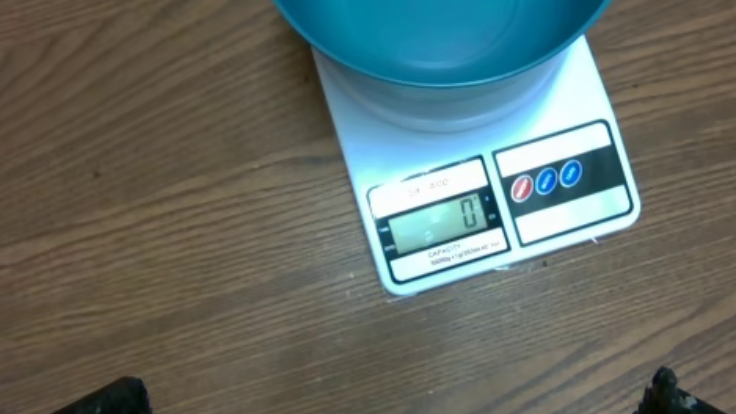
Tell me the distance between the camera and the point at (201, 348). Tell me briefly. Around 297 mm.
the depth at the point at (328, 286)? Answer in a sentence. The camera is 297 mm from the point at (328, 286).
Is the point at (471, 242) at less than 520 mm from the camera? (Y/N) Y
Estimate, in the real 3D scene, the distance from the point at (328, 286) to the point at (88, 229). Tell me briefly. About 149 mm, straight-line.
